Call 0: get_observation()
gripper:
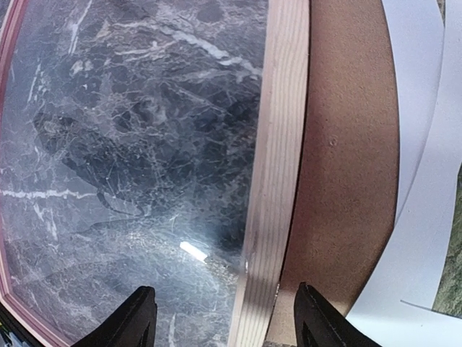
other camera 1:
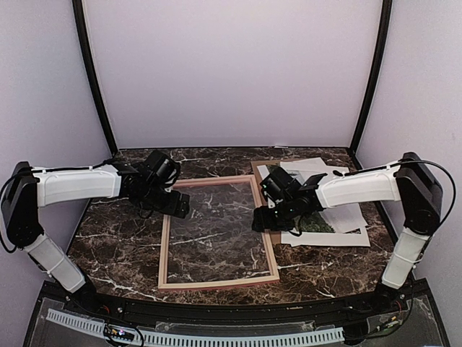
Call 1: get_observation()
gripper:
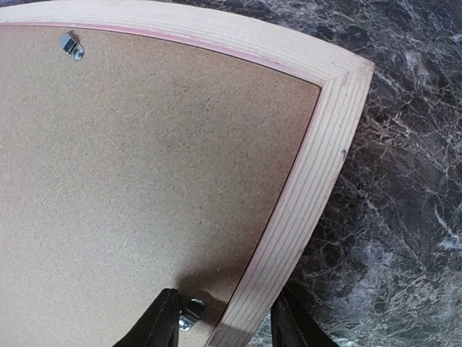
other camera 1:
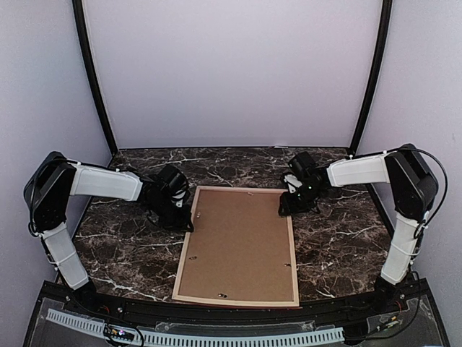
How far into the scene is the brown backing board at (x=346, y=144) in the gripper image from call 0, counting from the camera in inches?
4.1in
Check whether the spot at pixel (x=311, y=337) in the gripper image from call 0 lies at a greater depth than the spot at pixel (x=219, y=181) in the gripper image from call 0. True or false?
false
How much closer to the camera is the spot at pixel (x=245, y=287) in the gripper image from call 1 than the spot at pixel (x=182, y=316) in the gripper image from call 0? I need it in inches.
1.7in
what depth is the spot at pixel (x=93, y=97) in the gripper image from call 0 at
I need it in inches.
5.9in
